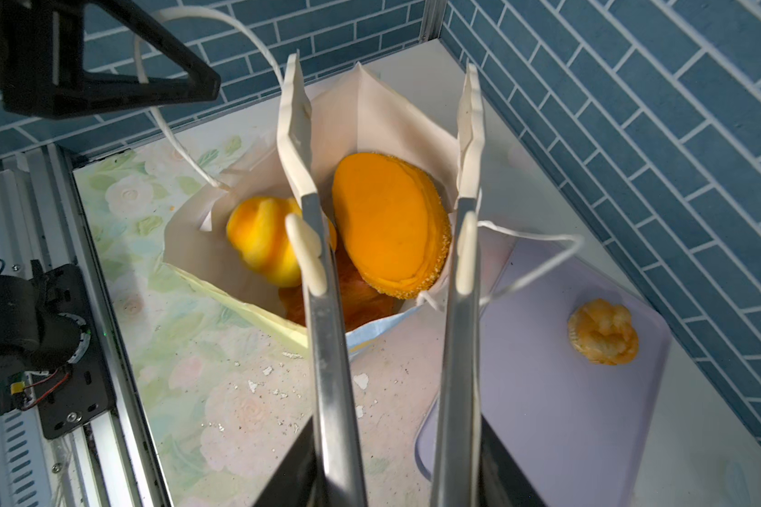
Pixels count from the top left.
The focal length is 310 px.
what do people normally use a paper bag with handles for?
it's used for carrying things like shopping or food.

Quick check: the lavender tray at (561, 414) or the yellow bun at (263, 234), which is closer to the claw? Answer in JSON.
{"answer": "yellow bun"}

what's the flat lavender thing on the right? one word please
tray

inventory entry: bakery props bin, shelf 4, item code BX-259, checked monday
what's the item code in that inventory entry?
it's BX-259

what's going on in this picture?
a robot gripper is reaching over an open paper bag with bread-like items in it, next to a tray holding one small golden piece, against a blue brick-pattern wall.

